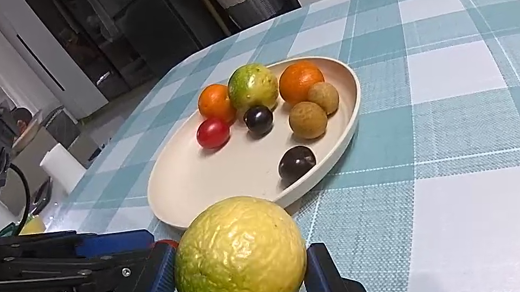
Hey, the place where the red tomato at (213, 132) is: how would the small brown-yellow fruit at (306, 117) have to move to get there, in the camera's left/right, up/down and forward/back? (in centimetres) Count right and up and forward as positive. (-7, 0, 7)
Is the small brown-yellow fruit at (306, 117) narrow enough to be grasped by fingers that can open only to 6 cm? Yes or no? Yes
